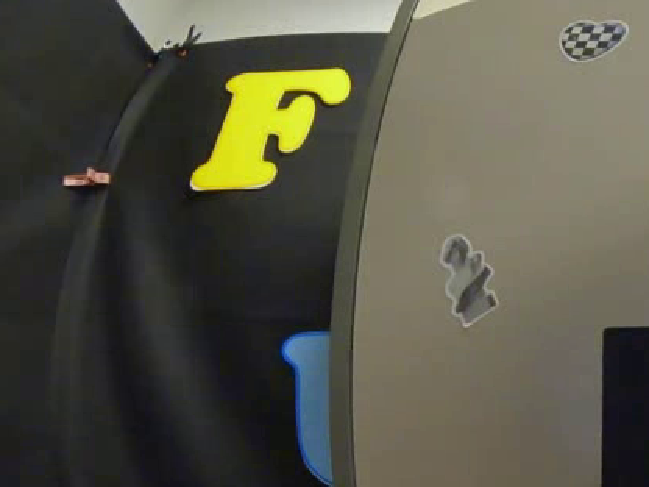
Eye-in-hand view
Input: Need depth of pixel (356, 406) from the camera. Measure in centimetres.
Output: 42.0
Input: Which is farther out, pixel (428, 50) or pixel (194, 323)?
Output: pixel (194, 323)
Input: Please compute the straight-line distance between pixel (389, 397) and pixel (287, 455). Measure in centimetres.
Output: 71.6
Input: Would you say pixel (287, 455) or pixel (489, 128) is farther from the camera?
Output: pixel (287, 455)
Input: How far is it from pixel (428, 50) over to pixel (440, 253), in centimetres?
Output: 25.6
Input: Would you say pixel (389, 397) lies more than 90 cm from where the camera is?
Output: Nope
